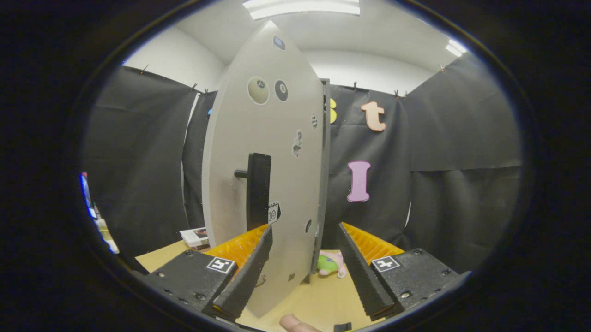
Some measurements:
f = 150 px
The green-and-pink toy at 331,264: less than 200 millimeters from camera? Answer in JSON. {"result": false}
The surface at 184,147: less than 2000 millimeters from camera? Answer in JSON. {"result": true}
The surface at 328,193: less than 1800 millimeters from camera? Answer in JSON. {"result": true}
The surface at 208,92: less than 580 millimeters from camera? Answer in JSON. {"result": false}
